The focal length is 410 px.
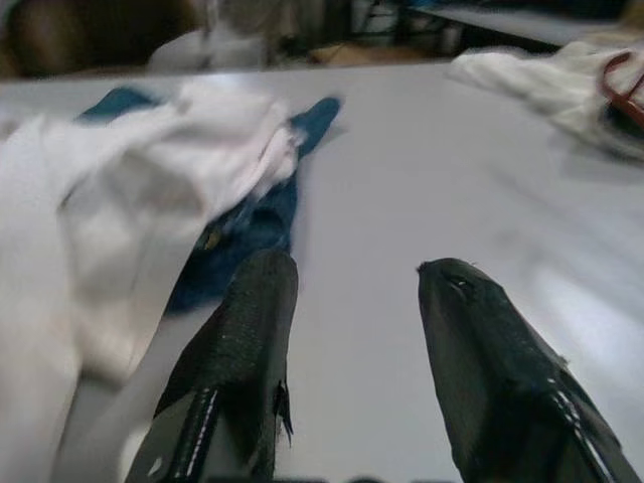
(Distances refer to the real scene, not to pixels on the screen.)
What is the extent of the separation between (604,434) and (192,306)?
0.20 metres

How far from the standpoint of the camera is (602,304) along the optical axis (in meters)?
0.24

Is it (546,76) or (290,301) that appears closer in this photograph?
(290,301)

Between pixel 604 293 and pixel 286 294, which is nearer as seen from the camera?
pixel 286 294

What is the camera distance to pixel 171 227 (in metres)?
0.18

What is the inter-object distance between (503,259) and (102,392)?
24.0 cm

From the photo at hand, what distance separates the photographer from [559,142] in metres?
0.43

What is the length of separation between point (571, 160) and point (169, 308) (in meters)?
0.38

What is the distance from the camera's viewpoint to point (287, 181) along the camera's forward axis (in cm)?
30.5

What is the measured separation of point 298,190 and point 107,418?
211 mm

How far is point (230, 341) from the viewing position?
64 millimetres

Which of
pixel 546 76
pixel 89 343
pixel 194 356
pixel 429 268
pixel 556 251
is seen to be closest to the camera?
pixel 194 356

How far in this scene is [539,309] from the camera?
233 millimetres

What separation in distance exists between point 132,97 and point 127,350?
0.993 ft

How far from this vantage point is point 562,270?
26.2 centimetres

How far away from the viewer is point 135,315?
200 millimetres

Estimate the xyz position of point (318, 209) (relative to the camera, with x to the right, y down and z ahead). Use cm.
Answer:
(-0.6, -2.4, 31.2)

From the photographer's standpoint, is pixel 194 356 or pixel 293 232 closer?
pixel 194 356

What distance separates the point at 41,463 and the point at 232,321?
0.499 ft

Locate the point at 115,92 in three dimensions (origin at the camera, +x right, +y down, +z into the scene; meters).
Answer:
(-0.210, -0.149, 0.406)

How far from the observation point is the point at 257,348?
0.06 m

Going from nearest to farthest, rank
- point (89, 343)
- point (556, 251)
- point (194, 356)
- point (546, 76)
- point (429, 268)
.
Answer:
1. point (194, 356)
2. point (429, 268)
3. point (89, 343)
4. point (556, 251)
5. point (546, 76)

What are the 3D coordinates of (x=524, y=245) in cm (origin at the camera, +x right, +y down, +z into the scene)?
(13.7, 0.2, 28.2)
